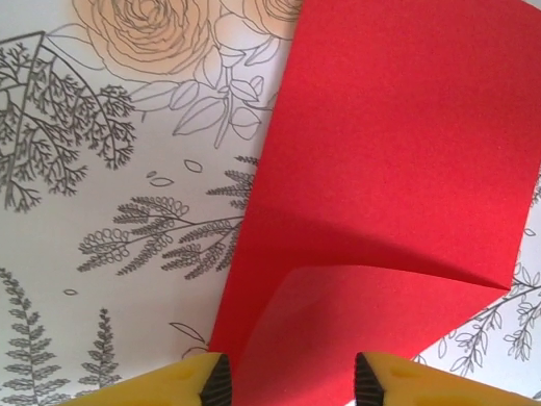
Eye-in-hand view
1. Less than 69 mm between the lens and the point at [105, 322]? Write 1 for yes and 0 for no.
0
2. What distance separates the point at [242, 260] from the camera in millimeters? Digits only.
124
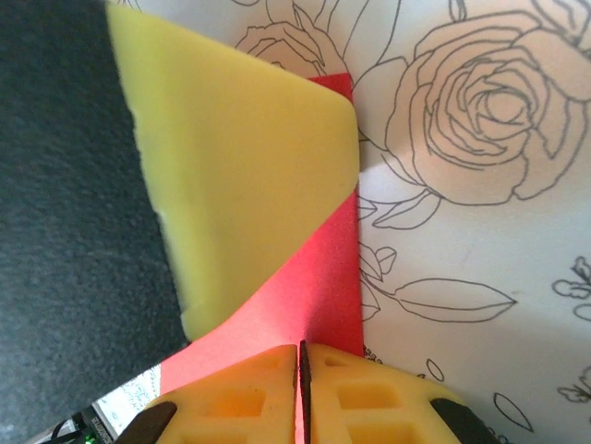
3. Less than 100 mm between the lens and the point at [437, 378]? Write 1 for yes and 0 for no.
1
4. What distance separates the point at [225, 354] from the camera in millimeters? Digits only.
128
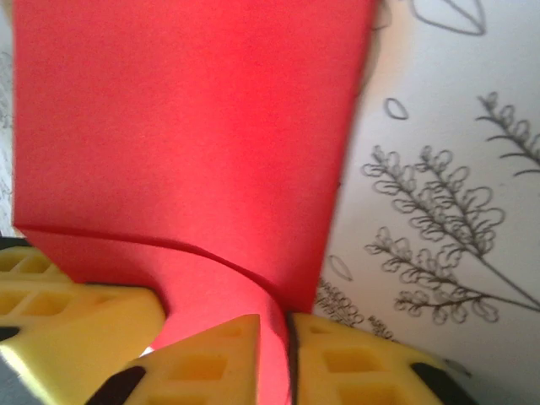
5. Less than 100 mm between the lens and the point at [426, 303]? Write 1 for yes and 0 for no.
1
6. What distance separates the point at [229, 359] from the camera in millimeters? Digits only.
66
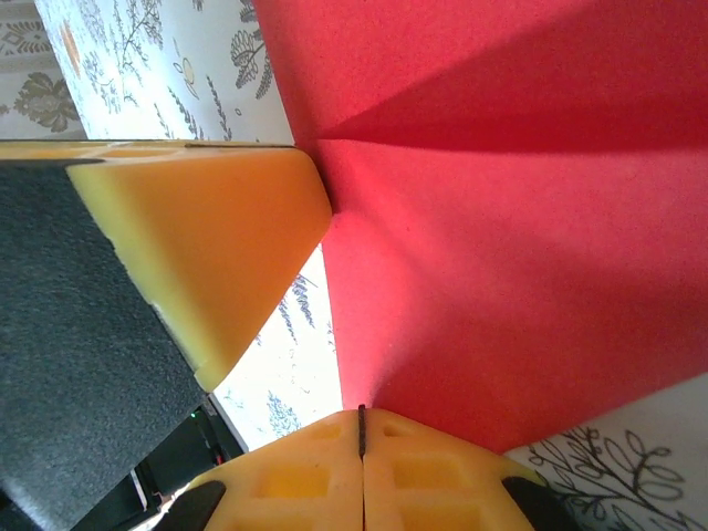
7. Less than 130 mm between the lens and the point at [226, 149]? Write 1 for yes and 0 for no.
1
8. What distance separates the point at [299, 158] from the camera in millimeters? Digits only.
77
